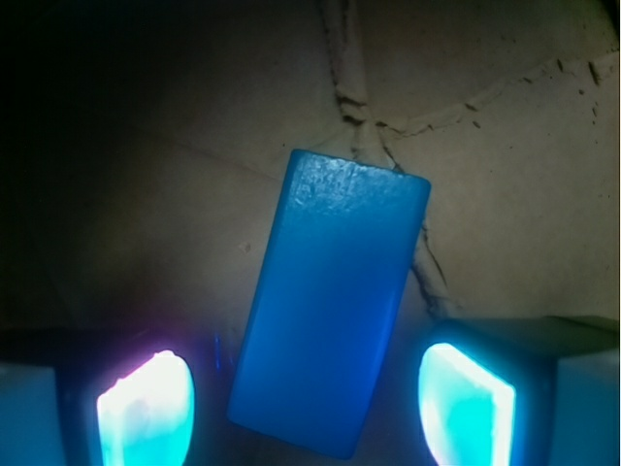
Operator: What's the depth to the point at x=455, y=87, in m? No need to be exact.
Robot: approximately 0.10 metres
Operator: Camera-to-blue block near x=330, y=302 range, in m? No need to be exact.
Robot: approximately 0.09 metres
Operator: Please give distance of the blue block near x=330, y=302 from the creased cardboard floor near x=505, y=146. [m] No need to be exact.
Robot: approximately 0.07 metres
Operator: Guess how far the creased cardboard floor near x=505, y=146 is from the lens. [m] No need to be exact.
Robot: approximately 0.10 metres
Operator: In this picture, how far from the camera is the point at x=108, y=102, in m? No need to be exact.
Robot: approximately 0.10 metres
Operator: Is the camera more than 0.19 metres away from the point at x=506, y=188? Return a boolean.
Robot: false
